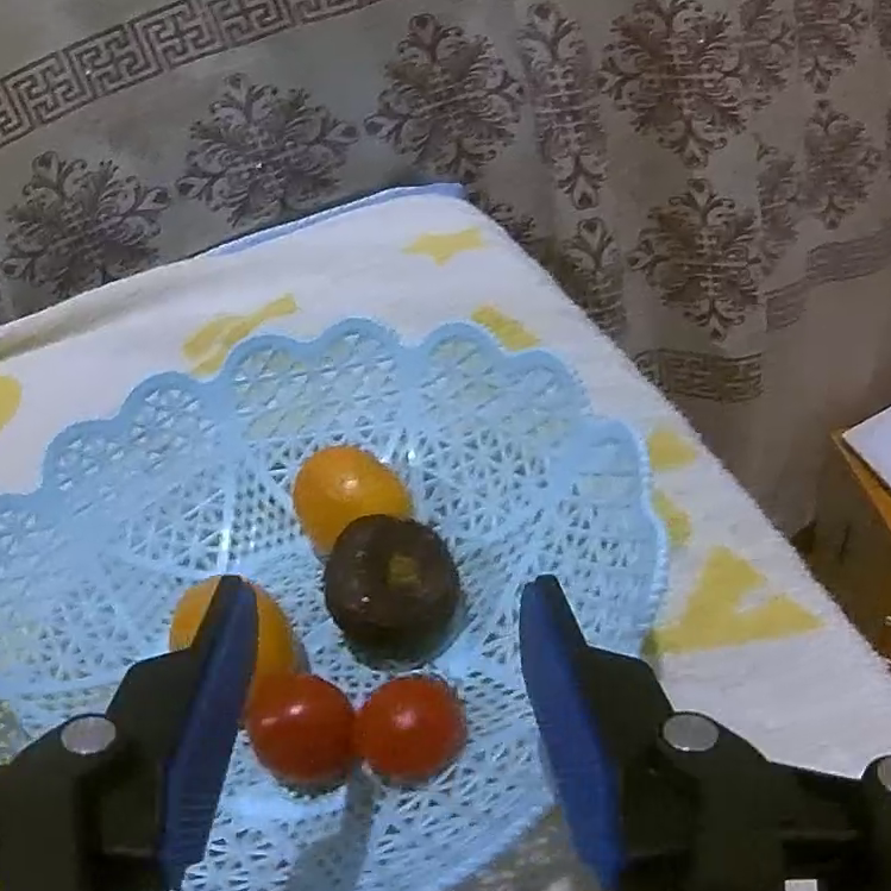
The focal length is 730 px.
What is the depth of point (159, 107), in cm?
50.8
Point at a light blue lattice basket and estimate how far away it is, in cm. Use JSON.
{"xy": [69, 581], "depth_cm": 23.6}
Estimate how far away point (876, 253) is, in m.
0.712
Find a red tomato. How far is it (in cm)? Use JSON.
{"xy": [413, 726], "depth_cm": 16.4}
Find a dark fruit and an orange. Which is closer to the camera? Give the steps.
Dark fruit: at (393, 591), depth ~ 19.7 cm
Orange: at (340, 484), depth ~ 22.7 cm
Compare the depths: 19.7 < 22.7
Closer to the camera: dark fruit
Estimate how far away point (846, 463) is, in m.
0.785
